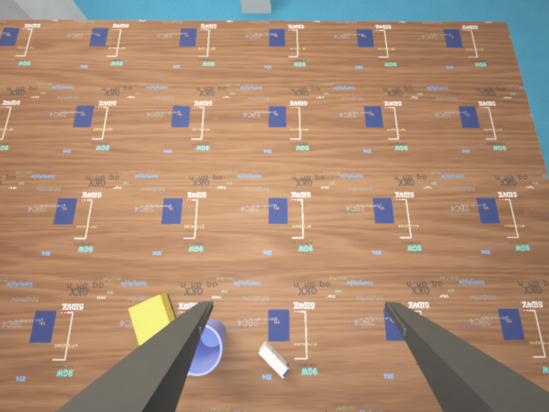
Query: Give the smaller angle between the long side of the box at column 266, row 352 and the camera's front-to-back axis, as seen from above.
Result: 49°
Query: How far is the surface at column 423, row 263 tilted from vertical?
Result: 90°
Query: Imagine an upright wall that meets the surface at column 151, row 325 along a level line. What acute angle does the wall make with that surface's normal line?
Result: 0°
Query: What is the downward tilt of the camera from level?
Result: 77°
